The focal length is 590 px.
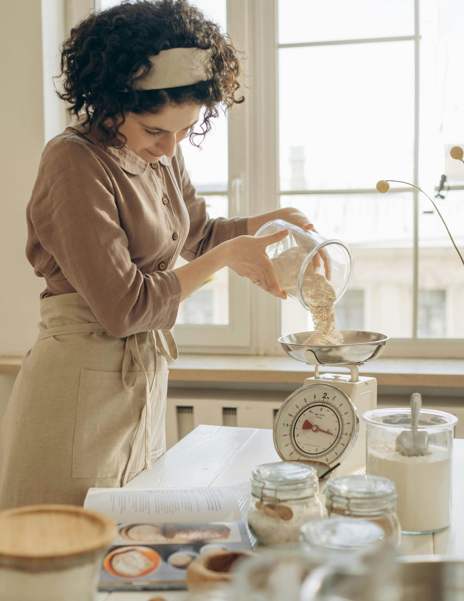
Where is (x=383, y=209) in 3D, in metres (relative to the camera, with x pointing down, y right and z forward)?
(-0.37, 0.62, 2.37)

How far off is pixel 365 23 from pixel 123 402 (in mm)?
1827

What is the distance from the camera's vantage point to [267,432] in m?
1.54

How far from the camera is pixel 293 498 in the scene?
0.78 metres

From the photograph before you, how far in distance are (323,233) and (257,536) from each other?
1.77 metres

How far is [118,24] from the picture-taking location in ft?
3.89

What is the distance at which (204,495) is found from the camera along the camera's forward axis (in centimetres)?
95

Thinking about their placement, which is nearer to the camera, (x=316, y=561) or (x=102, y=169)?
(x=316, y=561)

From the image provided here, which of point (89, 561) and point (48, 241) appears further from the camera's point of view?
point (48, 241)

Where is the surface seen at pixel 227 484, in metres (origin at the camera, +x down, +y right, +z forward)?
(0.36, -0.01, 1.16)

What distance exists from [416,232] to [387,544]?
2.00 meters

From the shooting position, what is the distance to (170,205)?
1461 millimetres

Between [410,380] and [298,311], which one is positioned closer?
[410,380]

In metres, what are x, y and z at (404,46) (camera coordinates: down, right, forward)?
(-1.00, 0.68, 2.30)

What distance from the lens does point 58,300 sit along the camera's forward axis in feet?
4.47

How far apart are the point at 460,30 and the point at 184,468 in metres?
1.97

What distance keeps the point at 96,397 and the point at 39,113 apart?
1462 mm

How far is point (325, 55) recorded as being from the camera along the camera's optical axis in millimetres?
2382

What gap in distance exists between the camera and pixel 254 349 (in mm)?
2494

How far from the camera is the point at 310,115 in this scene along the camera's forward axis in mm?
2416

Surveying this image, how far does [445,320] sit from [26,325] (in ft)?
5.55

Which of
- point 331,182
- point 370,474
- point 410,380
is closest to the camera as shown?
point 370,474

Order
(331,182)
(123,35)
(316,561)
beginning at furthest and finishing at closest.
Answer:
(331,182)
(123,35)
(316,561)
